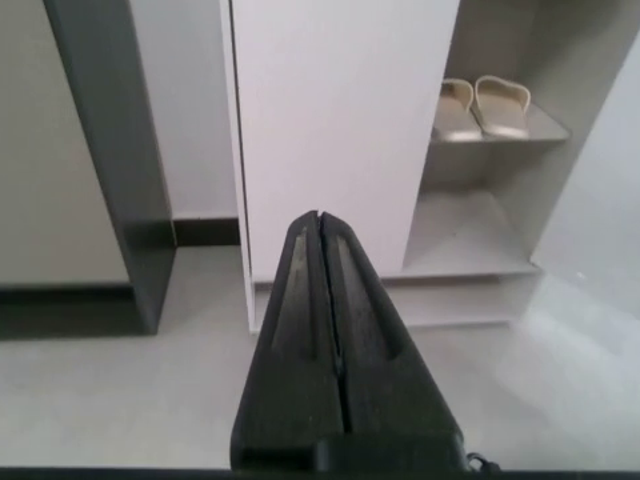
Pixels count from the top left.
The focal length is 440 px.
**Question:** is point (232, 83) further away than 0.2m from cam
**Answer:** Yep

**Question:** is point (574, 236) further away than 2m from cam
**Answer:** Nope

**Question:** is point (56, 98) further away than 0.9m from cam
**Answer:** Nope

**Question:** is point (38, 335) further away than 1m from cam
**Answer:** Nope

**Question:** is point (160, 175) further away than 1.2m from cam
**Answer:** Nope

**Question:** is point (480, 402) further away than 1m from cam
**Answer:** Nope

